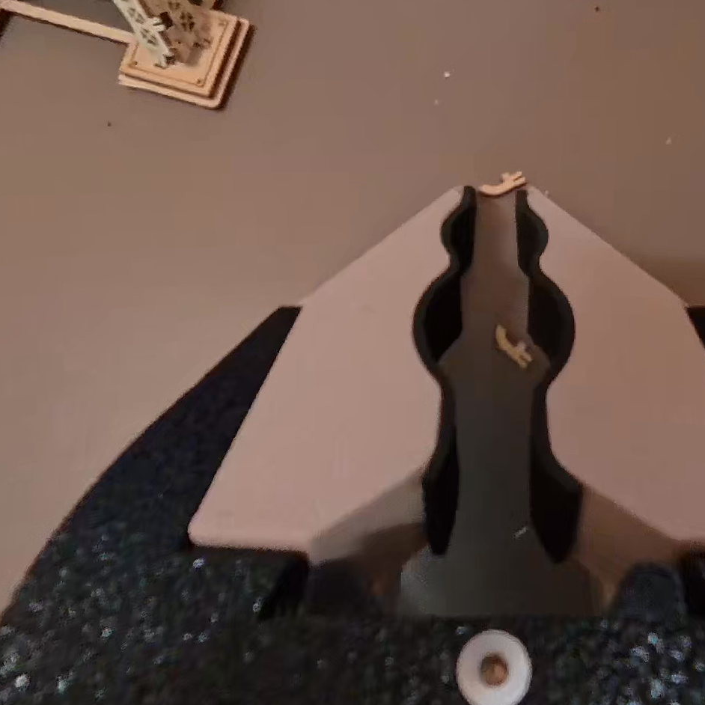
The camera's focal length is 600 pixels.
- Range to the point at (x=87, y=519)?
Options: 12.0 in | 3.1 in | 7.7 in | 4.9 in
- 3.1 in
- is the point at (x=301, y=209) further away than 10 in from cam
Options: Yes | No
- No
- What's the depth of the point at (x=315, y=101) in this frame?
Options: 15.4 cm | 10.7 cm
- 15.4 cm
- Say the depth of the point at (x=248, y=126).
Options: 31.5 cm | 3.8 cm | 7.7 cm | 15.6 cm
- 15.6 cm
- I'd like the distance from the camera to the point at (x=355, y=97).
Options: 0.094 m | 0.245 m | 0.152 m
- 0.152 m
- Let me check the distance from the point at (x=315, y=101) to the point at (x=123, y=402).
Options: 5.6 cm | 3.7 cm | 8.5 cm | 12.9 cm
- 8.5 cm
